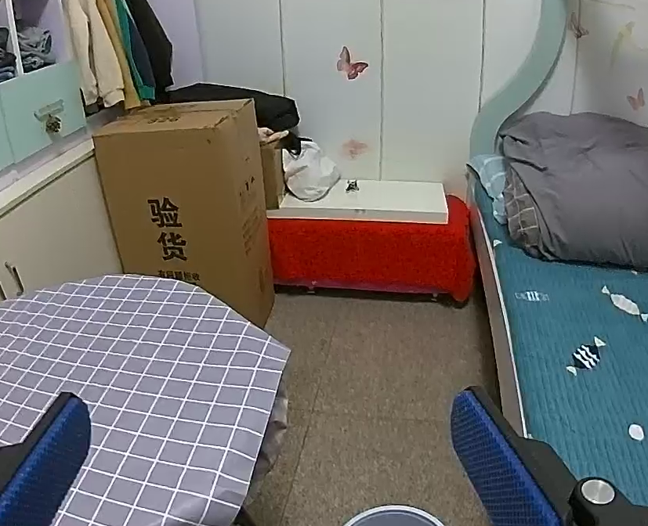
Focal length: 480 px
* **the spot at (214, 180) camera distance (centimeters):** 136
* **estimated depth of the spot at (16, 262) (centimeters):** 109
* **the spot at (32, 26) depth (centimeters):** 127
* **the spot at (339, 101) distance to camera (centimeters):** 189
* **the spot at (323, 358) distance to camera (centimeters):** 168
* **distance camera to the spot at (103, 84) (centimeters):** 142
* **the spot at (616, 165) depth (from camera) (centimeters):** 129
